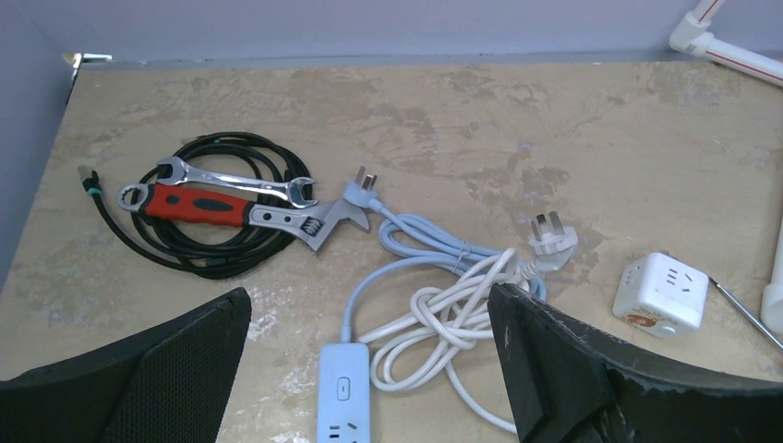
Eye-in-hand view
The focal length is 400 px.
Taking error as where the robot ended minus where it should be, in image x increasing rightward: if it should be at the white cube socket but ended at the silver spanner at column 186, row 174, is the error negative or positive?
Answer: Negative
To slide the silver spanner toward the white cube socket, which way should I push it, left or right, from the camera's view?
Answer: Right
If your eyes travel down the frame, which of the white cube socket or the silver spanner is the final one they meet?
Answer: The white cube socket
